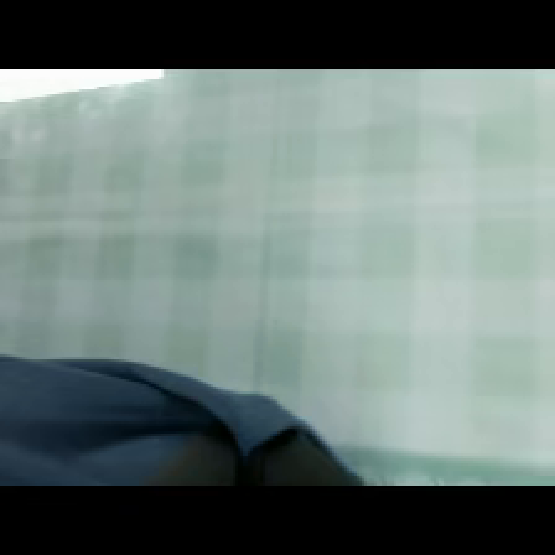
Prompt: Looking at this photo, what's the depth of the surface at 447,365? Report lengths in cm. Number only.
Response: 38.9

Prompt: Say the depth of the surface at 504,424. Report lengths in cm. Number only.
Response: 37.1

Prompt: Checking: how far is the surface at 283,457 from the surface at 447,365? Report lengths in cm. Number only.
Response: 26.9

